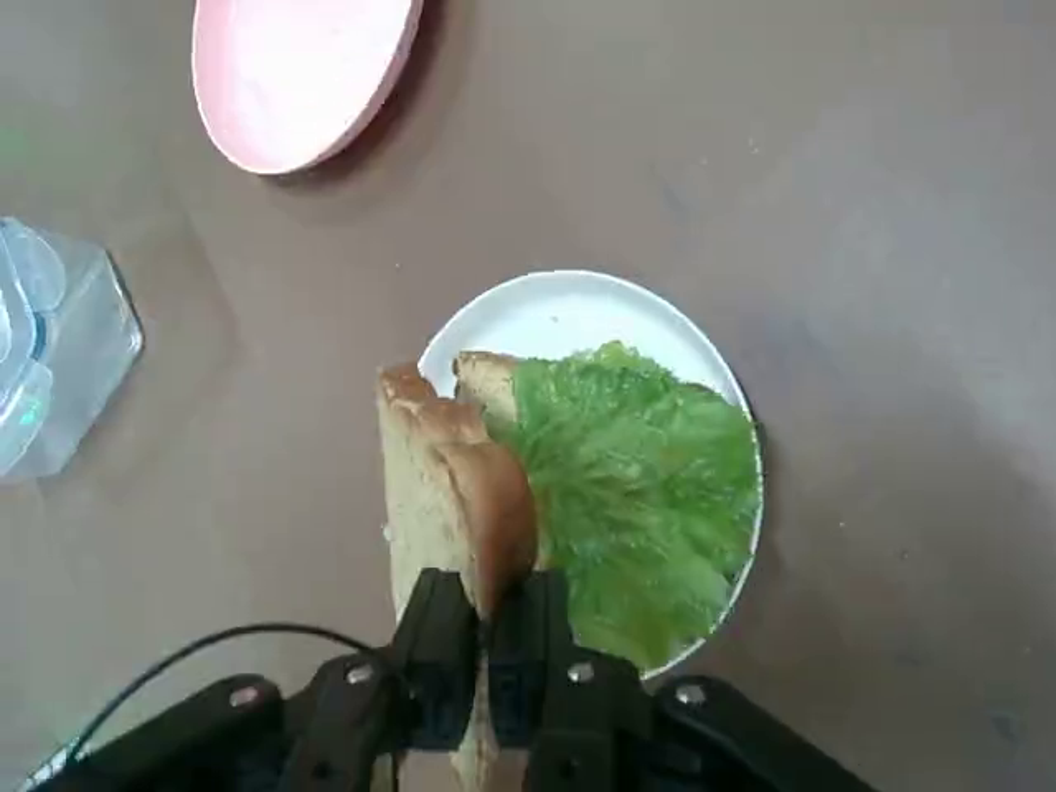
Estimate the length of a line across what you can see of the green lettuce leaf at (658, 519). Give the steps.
True size ≈ 12.0 cm
Opposite edges: (589, 353), (706, 633)
Size in the image = √((706 - 589)² + (633 - 353)²) = 303 px
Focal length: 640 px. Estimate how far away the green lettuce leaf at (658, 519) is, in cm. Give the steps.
Distance from the camera = focal length · true size / size in the image = 640 · 12.0 / 303 = 25.3 cm
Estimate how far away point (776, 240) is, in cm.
25.6
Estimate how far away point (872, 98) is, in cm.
23.9
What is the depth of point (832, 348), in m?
0.244
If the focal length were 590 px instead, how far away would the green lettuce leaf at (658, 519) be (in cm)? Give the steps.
Distance from the camera = focal length · true size / size in the image = 590 · 12.0 / 303 = 23.4 cm
